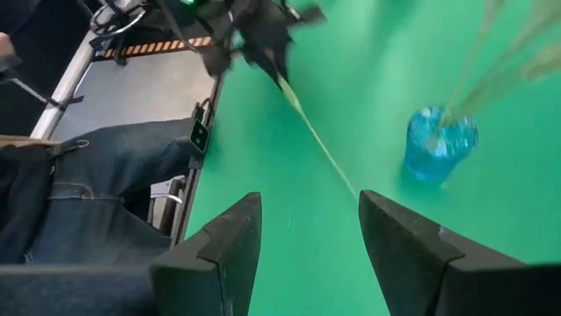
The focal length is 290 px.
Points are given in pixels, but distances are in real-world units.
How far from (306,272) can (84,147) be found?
67.6 centimetres

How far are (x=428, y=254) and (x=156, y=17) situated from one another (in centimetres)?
256.6

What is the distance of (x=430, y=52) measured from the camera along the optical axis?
485 mm

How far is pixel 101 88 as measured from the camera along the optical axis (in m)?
2.015

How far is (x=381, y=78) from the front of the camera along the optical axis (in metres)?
0.479

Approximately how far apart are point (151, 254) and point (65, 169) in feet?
0.995

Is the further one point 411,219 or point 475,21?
point 475,21

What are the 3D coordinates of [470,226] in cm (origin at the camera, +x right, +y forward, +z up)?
(23.3, 34.1, -8.4)

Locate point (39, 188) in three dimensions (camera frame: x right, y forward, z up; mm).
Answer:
(-527, 614, -69)

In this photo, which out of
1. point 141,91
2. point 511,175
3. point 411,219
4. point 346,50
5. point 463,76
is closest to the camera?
point 411,219

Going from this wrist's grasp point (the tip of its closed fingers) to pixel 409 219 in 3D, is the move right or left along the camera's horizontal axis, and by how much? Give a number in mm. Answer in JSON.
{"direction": "right", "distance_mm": 26}

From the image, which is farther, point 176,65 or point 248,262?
point 176,65

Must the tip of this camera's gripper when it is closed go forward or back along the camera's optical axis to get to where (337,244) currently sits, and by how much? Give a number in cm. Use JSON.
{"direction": "forward", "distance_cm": 25.4}

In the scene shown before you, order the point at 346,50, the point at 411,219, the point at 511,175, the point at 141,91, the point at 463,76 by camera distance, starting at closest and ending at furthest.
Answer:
the point at 411,219 → the point at 511,175 → the point at 463,76 → the point at 346,50 → the point at 141,91

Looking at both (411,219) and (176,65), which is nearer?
(411,219)

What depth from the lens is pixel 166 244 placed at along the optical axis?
0.677 metres

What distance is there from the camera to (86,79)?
83.06 inches

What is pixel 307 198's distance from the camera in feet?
1.318

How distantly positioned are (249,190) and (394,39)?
15.03 inches

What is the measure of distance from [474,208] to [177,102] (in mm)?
1721

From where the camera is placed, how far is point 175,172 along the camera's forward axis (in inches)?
31.22

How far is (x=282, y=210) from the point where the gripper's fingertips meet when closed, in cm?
29.8

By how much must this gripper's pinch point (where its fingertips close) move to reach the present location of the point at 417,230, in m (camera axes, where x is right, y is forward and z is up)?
(0.025, -0.038, 0.000)

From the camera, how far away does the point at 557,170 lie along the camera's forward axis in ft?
1.155

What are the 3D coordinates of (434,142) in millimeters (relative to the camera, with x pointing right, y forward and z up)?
(174, 316, 16)

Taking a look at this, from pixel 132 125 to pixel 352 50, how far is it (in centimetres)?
63.3

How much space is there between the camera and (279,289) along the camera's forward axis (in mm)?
351
